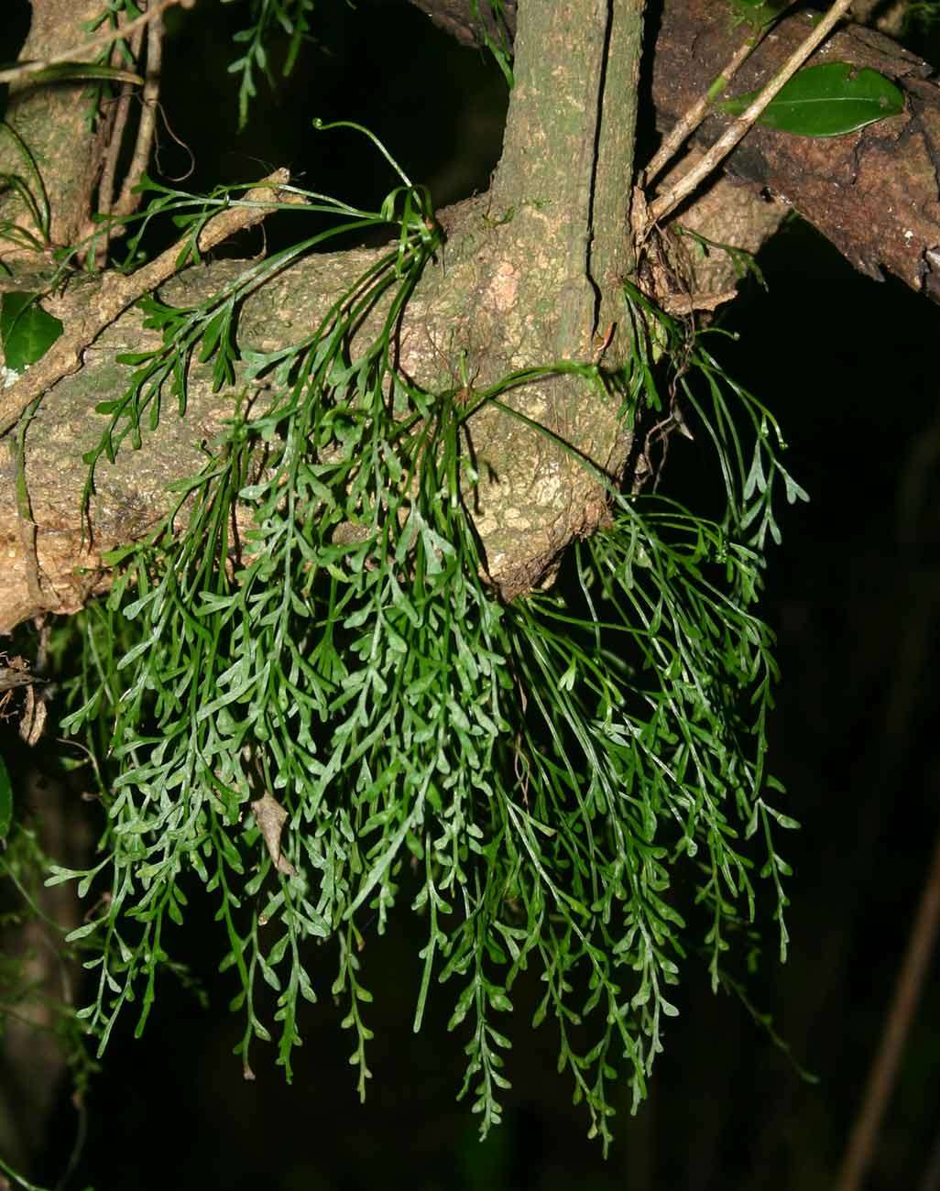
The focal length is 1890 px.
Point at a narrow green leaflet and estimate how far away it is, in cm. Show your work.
Pixel: (825, 100)
Opposite edges: (723, 110), (902, 95)
Apparent size = √((902 − 723)² + (110 − 95)²) = 180 px
Actual size ≈ 6.0 cm
Depth = focal length × actual size ÷ apparent size = 1890 × 6.0 ÷ 180 = 63.0 cm
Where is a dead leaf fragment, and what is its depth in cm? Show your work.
Pixel: (273, 830)
Opposite edges: (264, 796), (286, 876)
Apparent size = √((286 − 264)² + (876 − 796)²) = 83 px
Actual size ≈ 2.7 cm
Depth = focal length × actual size ÷ apparent size = 1890 × 2.7 ÷ 83 = 61.5 cm
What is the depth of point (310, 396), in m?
0.587
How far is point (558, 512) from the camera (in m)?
0.634
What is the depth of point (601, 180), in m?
0.608
